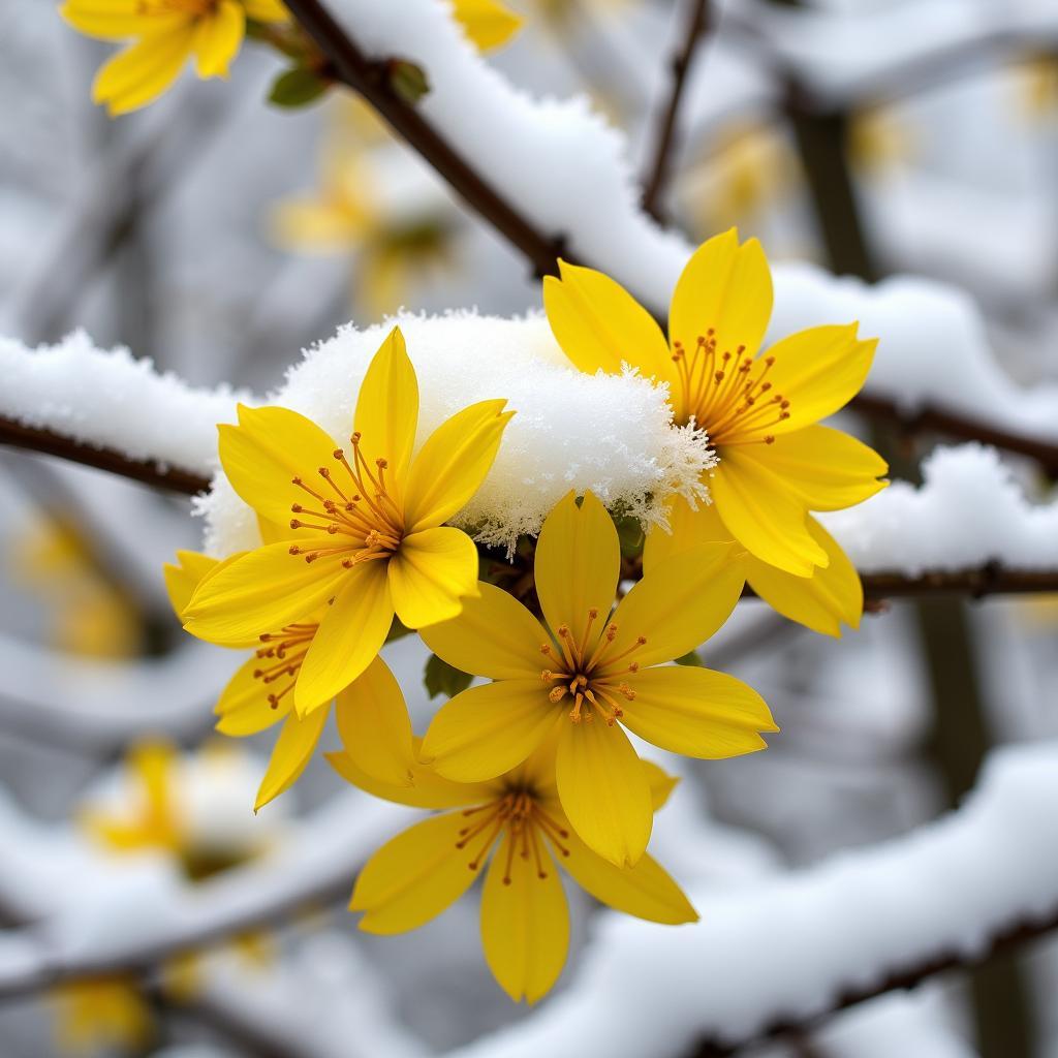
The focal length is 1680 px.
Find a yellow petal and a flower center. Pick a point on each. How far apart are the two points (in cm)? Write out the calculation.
Yellow petal: pixel (524, 922), depth ≈ 15.6 cm
Flower center: pixel (351, 512), depth ≈ 14.3 cm
Difference in the image plane ≈ 4.1 cm
Depth difference = 15.6 - 14.3 = 1.3 cm
Distance = √(difference in the image plane² + depth difference²) = √(4.1² + 1.3²) = 4.3 cm
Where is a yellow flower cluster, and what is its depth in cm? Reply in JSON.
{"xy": [541, 645], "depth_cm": 14.2}
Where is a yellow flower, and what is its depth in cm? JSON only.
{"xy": [744, 419], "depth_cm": 15.4}
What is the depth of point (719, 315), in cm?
15.1
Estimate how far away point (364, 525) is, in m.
0.145
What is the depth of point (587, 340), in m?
0.148
